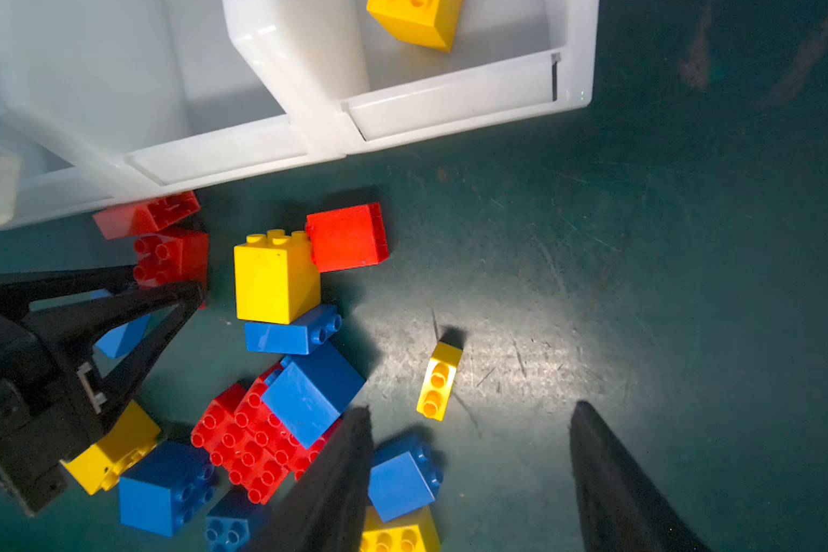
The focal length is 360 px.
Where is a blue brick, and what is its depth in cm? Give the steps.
Pixel: (167, 487)
Opposite edges: (140, 461), (191, 517)
Span in pixels = sqrt((191 - 140)**2 + (517 - 461)**2) = 76 px
True span ~ 4.8 cm
Distance from the camera = focal length * true span / span in pixels = 360 * 4.8 / 76 = 22.7 cm
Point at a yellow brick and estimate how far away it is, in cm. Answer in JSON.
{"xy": [275, 271], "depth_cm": 19.3}
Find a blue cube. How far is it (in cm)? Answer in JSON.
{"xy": [405, 473], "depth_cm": 21.2}
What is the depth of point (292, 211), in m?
0.22
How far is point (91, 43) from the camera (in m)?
0.18
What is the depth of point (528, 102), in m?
0.16
